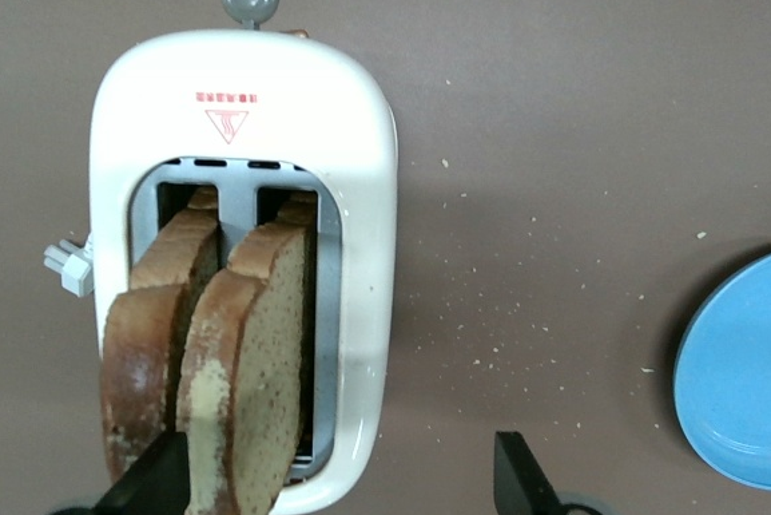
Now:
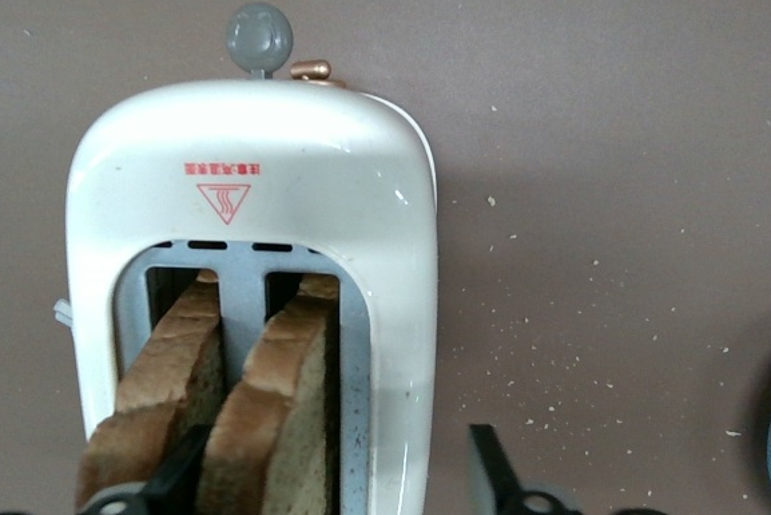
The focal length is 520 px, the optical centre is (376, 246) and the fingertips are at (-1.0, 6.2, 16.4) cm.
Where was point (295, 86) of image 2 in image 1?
[283, 35]
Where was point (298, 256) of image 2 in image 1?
[285, 172]
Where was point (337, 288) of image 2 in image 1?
[315, 201]
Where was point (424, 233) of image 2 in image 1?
[387, 156]
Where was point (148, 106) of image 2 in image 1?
[162, 45]
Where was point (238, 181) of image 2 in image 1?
[239, 108]
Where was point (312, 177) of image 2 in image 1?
[299, 106]
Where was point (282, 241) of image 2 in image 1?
[273, 159]
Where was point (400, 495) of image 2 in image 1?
[364, 375]
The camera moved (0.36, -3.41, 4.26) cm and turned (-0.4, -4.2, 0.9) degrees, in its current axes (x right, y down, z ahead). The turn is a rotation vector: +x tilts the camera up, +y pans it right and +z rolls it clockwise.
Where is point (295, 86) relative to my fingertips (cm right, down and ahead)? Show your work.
Same point in image 1: (283, 35)
Lens distortion: small
Without the rotation = (283, 35) rotated by (0.4, 4.2, -0.9) degrees = (318, 34)
Disparity in y = 34 - 86 = -52 px
Pixels from centre = 34 - 246 = -212 px
Depth = (focal length * move down - pixels from centre * move ahead) / disparity = (520 * (-3.41) - (-212) * 4.26) / (-52) = (-1773.2 - (-903.12)) / (-52) = -870.08 / (-52) = 16.7 cm
Right of the camera = (x - centre x) * depth / focal length = (295 - 376) * 16.7 / 520 = -2.6 cm
Down from the camera = (y - centre y) * depth / focal length = (86 - 246) * 16.7 / 520 = -5.1 cm
Offset = (right, down, depth) - fingertips = (-2.6, -5.1, 16.7) - (-1.0, 6.2, 16.4) = (-1.6, -11.3, 0.3) cm
Would the fingertips close on that exact spot? no
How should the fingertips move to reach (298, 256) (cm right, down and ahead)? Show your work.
Same point in image 1: (285, 172)
Lens distortion: small
Without the rotation = (285, 172) rotated by (0.4, 4.2, -0.9) degrees = (323, 170)
Disparity in y = 170 - 256 = -86 px
Pixels from centre = 170 - 246 = -76 px
Depth = (focal length * move down - pixels from centre * move ahead) / disparity = (520 * (-3.41) - (-76) * 4.26) / (-86) = (-1773.2 - (-323.76)) / (-86) = -1449.44 / (-86) = 16.9 cm
Right of the camera = (x - centre x) * depth / focal length = (298 - 376) * 16.9 / 520 = -2.5 cm
Down from the camera = (y - centre y) * depth / focal length = (256 - 246) * 16.9 / 520 = 0.3 cm
Offset = (right, down, depth) - fingertips = (-2.5, 0.3, 16.9) - (-1.0, 6.2, 16.4) = (-1.5, -5.9, 0.5) cm
Would the fingertips close on that exact spot? no
